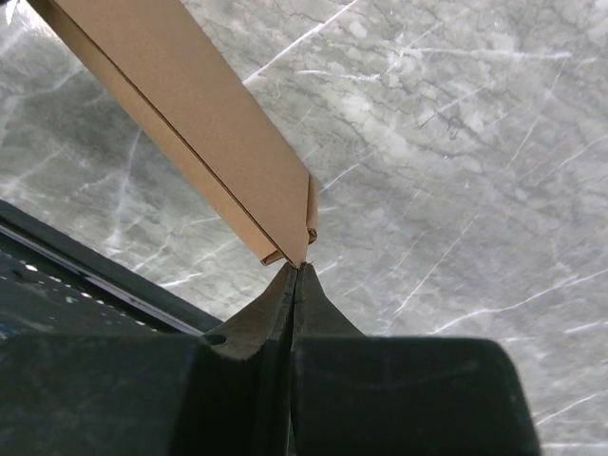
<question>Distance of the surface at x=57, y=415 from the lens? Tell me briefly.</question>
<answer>3.0 centimetres from the camera.</answer>
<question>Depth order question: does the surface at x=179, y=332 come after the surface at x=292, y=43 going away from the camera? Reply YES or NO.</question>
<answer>YES.</answer>
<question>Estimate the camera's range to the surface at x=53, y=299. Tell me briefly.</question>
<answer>Depth: 26.1 centimetres.</answer>
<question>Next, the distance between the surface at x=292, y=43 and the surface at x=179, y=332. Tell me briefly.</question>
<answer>~21.2 centimetres</answer>
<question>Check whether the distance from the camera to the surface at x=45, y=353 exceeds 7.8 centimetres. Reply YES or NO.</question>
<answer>NO.</answer>
